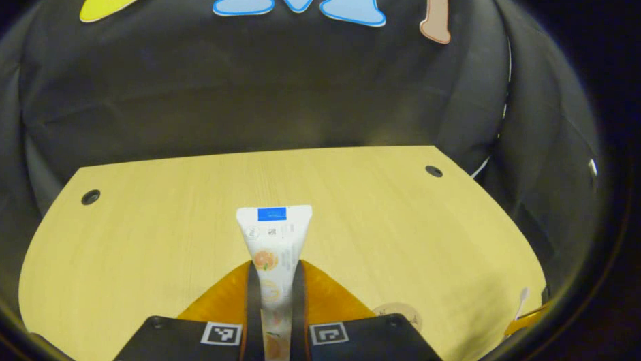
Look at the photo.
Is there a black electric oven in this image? no
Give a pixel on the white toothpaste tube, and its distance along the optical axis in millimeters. (274, 233), 127 millimetres
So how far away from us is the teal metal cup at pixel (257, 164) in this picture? not in the image
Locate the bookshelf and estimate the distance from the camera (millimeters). not in view
